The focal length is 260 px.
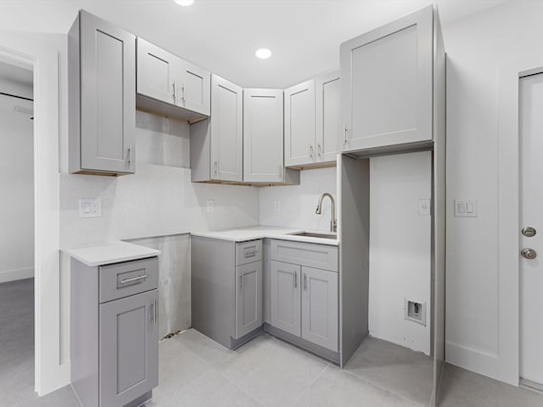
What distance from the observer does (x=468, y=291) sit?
2.01m

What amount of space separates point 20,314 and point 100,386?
224 cm

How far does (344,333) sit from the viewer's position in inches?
78.2

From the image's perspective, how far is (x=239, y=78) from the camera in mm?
2854

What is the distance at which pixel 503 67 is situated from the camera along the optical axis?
1858 mm

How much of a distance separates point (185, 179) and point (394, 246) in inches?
77.8

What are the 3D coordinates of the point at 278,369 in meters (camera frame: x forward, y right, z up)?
(1.93, 0.04, -1.21)

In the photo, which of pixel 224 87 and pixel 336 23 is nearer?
pixel 336 23

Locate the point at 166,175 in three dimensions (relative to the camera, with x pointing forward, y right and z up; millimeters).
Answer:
(2344, -952, 253)

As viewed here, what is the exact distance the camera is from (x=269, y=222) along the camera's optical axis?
10.4 ft

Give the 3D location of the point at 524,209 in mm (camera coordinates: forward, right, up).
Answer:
(1867, 1707, -42)

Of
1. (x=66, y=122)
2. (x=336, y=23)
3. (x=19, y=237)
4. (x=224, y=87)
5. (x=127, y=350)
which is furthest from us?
(x=19, y=237)

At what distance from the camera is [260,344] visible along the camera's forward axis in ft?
7.42

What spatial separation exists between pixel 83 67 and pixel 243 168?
1455mm

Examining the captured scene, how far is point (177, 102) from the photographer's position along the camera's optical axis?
81.5 inches

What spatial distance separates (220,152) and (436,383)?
7.45 feet

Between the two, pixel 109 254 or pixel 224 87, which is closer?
pixel 109 254

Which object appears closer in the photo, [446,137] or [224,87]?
[446,137]

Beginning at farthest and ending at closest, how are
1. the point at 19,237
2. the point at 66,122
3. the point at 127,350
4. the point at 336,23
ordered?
the point at 19,237
the point at 336,23
the point at 66,122
the point at 127,350

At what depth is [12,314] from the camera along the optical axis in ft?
8.76

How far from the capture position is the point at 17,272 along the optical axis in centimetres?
383

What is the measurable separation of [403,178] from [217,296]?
1878mm

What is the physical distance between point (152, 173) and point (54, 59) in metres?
0.98
